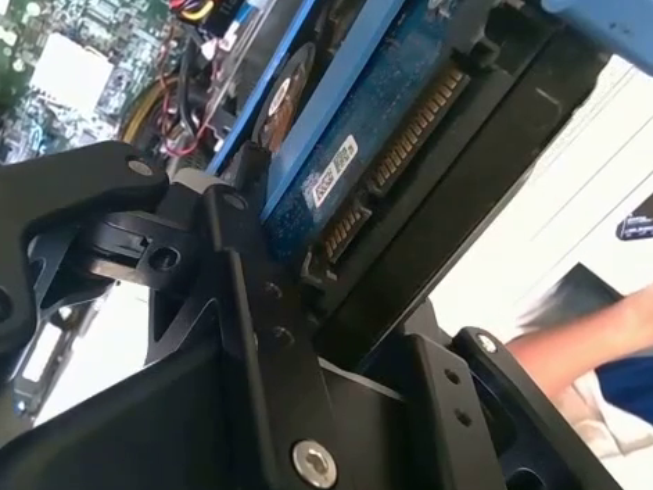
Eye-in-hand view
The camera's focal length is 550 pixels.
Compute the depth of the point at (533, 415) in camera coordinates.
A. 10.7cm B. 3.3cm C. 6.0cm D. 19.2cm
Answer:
A
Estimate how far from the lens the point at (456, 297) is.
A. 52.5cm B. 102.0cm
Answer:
A
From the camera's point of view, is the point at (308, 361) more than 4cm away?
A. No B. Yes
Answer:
B
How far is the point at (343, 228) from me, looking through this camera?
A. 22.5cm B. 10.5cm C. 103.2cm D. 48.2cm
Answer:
B
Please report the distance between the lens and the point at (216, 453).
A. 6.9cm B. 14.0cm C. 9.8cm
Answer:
A
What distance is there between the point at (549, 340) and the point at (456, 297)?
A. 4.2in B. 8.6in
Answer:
B
